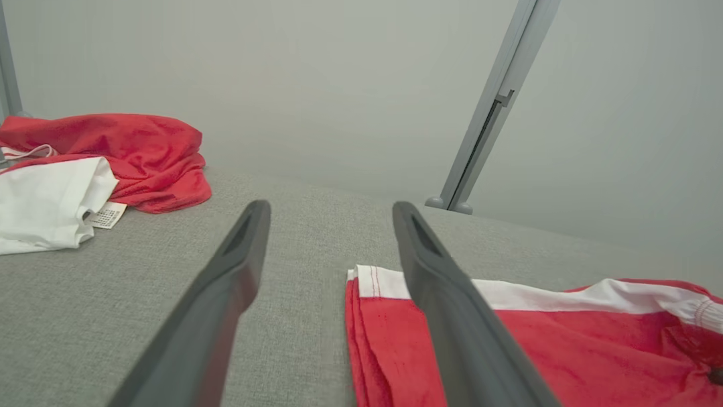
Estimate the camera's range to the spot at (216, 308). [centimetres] 6.7 cm.
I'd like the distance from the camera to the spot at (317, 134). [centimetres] 69.7 cm.
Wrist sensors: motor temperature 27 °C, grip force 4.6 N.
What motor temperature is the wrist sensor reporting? The motor temperature is 27 °C.
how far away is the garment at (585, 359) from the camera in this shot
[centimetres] 26.2 cm.
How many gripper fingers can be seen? Two gripper fingers can be seen.
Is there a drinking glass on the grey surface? No, there is no drinking glass on the grey surface.
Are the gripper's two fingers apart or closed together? The gripper's two fingers are apart.
